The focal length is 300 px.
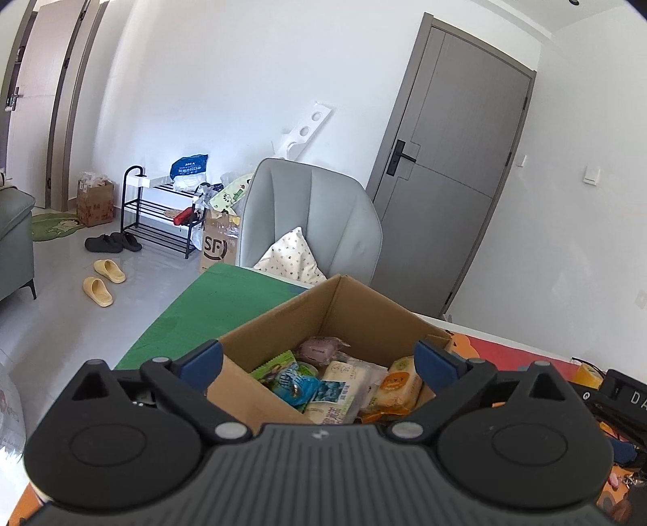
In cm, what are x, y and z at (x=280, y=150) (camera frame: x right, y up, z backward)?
(-22.1, 68.7, -161.6)

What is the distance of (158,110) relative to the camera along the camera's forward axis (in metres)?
1.676

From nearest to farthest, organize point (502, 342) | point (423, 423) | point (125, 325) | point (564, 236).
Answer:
point (423, 423)
point (502, 342)
point (564, 236)
point (125, 325)

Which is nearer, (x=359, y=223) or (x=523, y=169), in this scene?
(x=359, y=223)

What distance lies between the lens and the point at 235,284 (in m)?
0.454

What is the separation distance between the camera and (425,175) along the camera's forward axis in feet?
5.627

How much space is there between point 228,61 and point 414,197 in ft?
4.887

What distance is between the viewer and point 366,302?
34.1cm

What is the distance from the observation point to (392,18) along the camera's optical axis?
132.5 centimetres

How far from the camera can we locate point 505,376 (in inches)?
3.24

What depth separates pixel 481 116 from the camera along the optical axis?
1515mm

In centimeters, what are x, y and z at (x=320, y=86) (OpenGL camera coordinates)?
(0.7, 110.3, -156.2)

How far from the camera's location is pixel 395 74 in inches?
58.45

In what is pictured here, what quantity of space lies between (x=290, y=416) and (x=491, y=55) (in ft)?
7.207

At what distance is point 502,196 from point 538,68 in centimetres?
101.5

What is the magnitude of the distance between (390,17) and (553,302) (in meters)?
1.820

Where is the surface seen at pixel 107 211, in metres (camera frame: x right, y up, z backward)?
(-1.642, 0.463, -1.889)

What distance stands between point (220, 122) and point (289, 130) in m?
0.465

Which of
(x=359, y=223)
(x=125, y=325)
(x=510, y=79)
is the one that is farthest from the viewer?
(x=510, y=79)

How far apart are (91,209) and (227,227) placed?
1213 millimetres

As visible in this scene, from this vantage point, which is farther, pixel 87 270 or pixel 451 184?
pixel 451 184

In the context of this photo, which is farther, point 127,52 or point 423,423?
point 127,52

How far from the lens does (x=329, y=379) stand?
268mm
